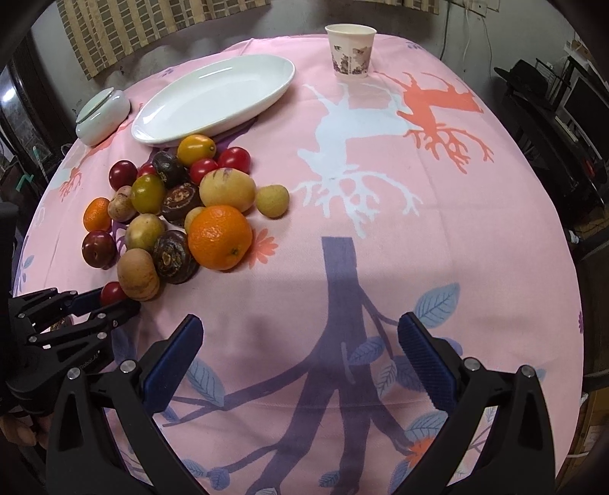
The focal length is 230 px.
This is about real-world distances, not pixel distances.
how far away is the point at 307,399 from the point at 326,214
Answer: They're about 13.8 cm apart.
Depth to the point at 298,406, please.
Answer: The point at 298,406 sits about 12.8 cm away.
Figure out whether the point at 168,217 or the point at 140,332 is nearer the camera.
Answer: The point at 140,332 is closer to the camera.
